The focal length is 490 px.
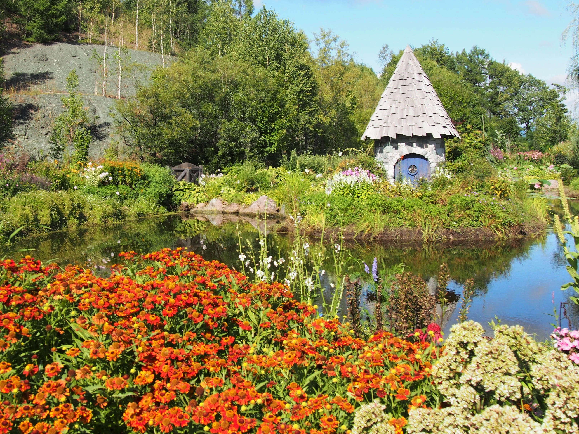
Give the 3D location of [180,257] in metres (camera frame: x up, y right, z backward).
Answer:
(-0.27, -0.72, -3.22)

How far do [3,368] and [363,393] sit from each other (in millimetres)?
1398

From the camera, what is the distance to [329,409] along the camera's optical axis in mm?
1963

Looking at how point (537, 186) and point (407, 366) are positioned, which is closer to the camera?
point (407, 366)

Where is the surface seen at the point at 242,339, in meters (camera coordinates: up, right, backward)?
(-0.67, -0.26, -2.74)

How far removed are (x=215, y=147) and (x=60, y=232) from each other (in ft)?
26.9

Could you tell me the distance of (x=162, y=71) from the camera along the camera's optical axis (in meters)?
17.7

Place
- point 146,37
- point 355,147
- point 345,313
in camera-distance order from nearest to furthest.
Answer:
point 345,313 → point 355,147 → point 146,37

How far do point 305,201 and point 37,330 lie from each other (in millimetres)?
9716

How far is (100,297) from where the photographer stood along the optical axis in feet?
7.84

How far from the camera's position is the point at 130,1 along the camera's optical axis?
3306 centimetres

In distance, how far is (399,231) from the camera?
33.2 ft

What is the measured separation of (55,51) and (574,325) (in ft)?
90.5

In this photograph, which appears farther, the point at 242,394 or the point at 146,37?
the point at 146,37

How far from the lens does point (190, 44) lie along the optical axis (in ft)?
103

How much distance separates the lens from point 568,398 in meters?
1.58

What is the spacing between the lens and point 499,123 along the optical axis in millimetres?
42550

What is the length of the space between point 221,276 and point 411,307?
1.39 meters

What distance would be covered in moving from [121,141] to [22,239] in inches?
406

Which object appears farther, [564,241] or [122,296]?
[564,241]

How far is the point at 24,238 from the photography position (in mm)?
9295

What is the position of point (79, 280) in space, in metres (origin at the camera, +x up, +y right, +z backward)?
(-0.34, -1.12, -2.57)

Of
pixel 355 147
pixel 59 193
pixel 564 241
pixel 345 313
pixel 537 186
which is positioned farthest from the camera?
pixel 355 147
